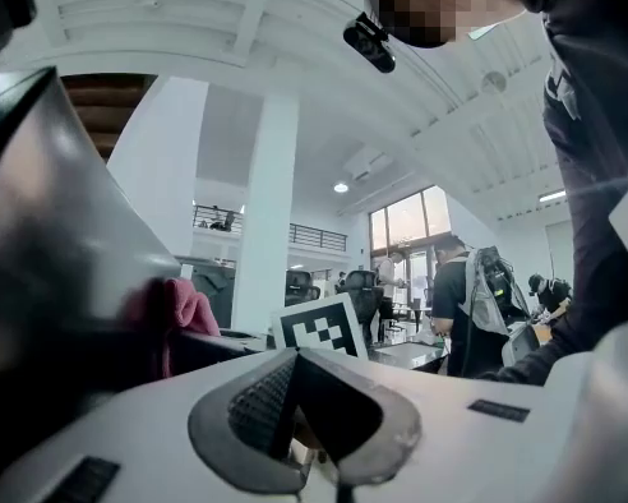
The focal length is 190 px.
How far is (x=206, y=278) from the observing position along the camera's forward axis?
110.5 centimetres

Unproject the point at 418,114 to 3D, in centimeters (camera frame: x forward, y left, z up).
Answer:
(163.7, -109.0, 139.3)

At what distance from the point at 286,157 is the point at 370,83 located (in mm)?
1236

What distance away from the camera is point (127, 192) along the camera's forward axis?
0.90 m

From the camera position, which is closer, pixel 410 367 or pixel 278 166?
pixel 410 367

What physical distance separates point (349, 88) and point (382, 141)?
2.011 ft

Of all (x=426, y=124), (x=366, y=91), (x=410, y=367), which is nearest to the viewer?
(x=410, y=367)

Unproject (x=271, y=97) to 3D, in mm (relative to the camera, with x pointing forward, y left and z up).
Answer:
(1047, 256, 1009)

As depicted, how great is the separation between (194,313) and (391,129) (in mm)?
2277

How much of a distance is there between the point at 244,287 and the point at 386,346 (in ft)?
3.34

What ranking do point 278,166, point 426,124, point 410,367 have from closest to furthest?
1. point 410,367
2. point 278,166
3. point 426,124

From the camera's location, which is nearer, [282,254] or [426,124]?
[282,254]

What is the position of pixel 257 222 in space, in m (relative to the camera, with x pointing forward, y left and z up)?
(0.865, 0.262, 0.135)

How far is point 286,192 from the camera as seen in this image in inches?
38.09

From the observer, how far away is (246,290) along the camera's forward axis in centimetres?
79.3

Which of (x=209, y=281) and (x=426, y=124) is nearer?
(x=209, y=281)

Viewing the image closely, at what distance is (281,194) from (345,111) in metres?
1.16

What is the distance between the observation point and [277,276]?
2.853ft

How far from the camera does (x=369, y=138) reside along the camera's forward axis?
178.2 cm

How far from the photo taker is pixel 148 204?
1313 mm

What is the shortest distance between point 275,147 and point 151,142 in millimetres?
1060

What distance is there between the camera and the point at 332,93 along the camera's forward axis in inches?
54.86

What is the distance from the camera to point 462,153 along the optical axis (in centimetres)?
201.8
